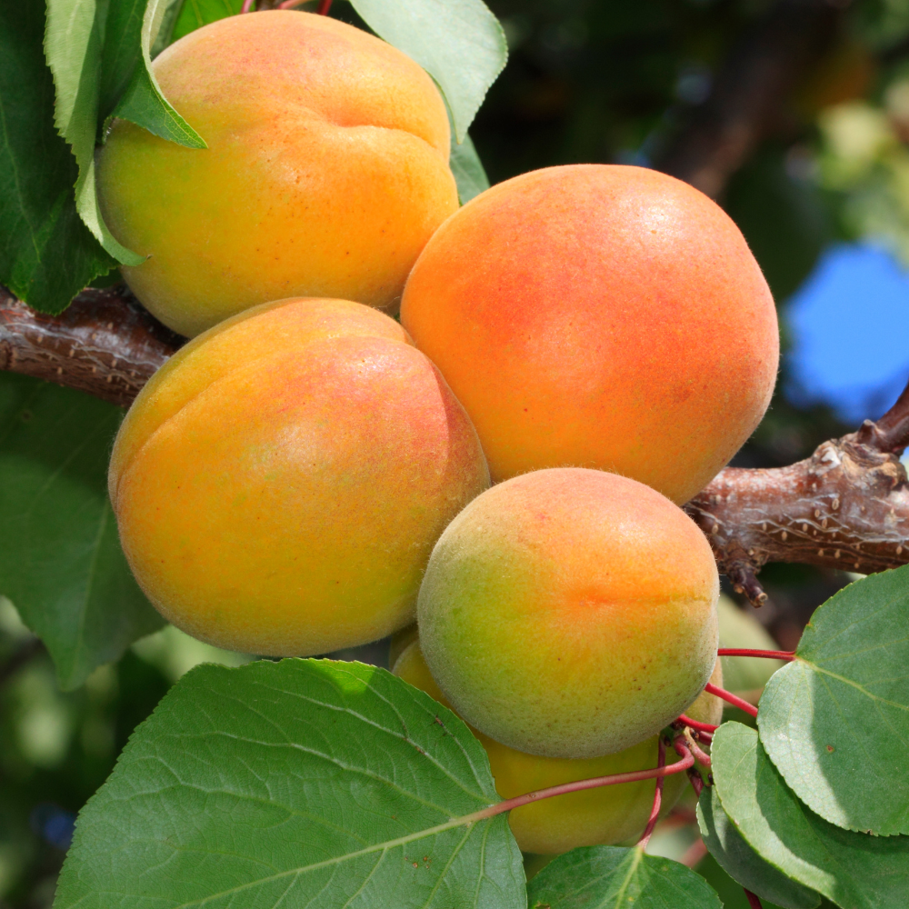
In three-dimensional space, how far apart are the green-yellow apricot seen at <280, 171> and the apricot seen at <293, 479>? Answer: 0.046 metres
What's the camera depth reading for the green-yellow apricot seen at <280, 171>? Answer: 0.201 metres
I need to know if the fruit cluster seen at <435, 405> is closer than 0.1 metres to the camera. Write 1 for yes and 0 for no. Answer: 0
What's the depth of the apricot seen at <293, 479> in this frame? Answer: 0.183 metres
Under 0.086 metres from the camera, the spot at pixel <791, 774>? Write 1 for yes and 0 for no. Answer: 0
